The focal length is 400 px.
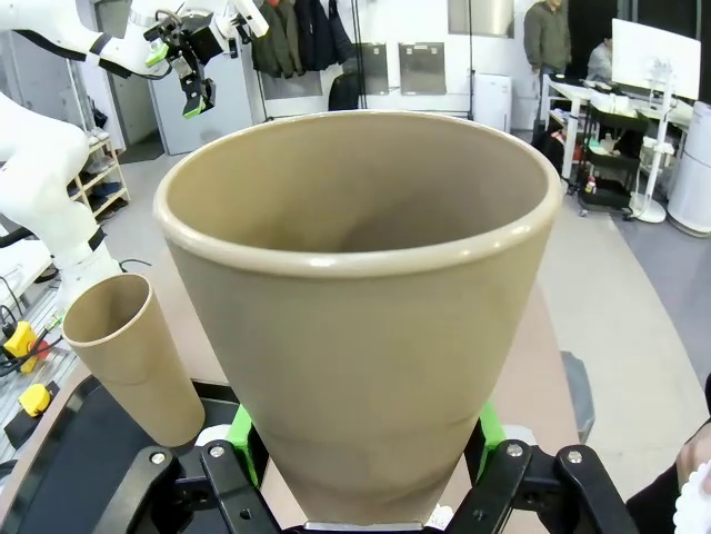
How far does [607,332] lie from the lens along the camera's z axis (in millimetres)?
1501

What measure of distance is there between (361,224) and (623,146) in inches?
109.48

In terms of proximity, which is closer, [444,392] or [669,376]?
[444,392]

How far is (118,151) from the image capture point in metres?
4.091

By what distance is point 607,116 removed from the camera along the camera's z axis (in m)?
1.859

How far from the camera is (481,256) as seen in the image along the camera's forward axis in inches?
2.17

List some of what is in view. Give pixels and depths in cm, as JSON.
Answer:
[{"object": "cup", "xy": [361, 302], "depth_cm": 5.6}]

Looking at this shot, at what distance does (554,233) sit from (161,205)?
2.370 meters

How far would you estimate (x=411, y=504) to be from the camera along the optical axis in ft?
0.372

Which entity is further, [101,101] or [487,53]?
[101,101]

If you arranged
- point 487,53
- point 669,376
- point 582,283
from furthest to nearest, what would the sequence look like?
point 487,53 → point 582,283 → point 669,376

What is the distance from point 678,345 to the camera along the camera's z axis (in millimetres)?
1374

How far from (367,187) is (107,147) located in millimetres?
3705

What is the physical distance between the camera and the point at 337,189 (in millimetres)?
116

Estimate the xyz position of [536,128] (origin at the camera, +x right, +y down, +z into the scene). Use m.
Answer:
(1.411, -1.220, 2.821)

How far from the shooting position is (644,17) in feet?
8.537

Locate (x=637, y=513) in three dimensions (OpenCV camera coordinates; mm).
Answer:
(383, 316, 390)

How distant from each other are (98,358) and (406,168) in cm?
25.9
